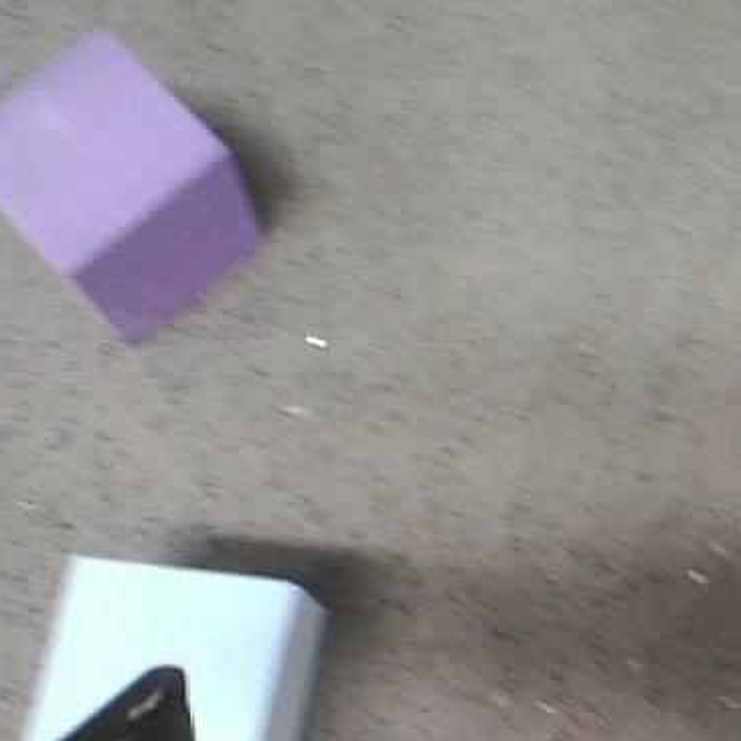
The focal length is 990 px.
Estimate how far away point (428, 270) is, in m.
0.36
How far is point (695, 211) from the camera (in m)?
0.37
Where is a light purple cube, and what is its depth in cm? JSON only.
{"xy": [90, 156], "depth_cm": 29.7}
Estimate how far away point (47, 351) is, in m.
0.34
